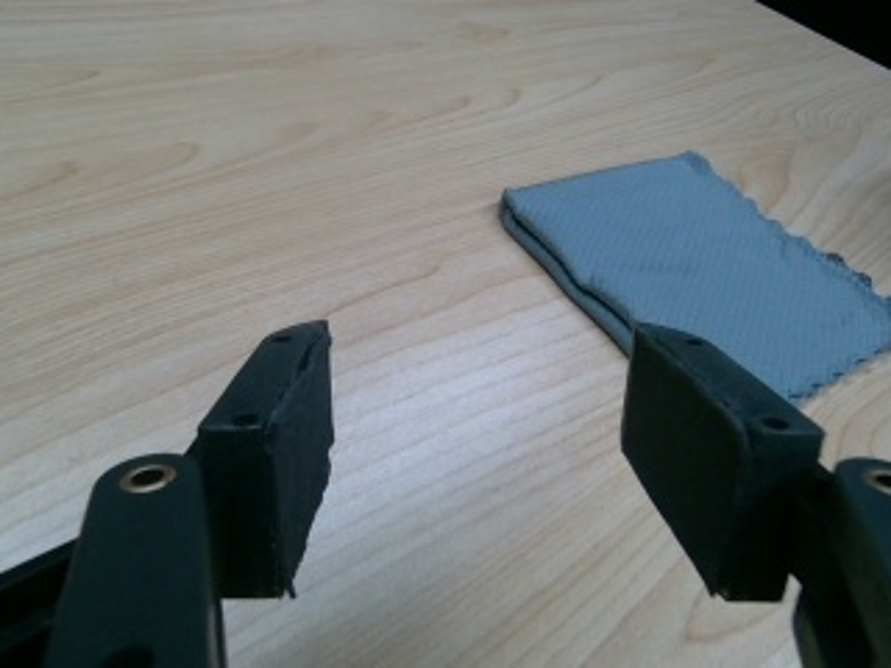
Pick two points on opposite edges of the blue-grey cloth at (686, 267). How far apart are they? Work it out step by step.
Actual span ≈ 12.7 cm
Edges: (549, 181), (848, 370)
Apparent span = √((848 - 549)² + (370 - 181)²) = 354 px
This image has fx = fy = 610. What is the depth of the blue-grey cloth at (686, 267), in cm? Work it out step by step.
Depth = focal length × actual span / apparent span = 610 × 12.7 / 354 = 21.9 cm
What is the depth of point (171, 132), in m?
0.233
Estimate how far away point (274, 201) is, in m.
0.216
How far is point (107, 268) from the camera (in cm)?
18.1
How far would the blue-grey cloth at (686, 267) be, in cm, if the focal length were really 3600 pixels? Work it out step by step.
Depth = focal length × actual span / apparent span = 3600 × 12.7 / 354 = 129.2 cm
